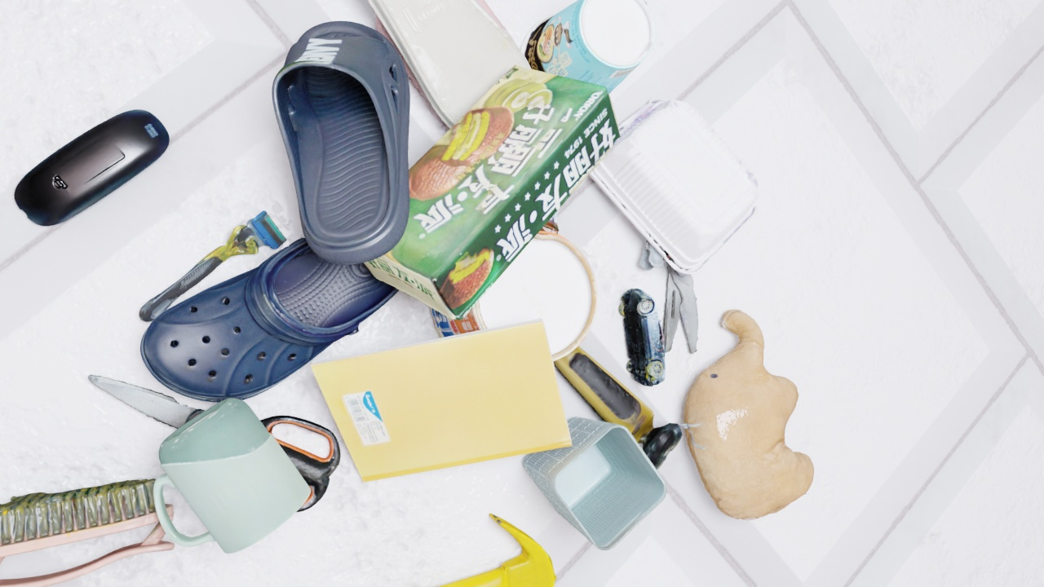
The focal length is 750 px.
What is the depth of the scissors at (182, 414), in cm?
66.9
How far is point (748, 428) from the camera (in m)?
0.774
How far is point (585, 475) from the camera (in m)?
0.690
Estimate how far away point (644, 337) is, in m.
0.778
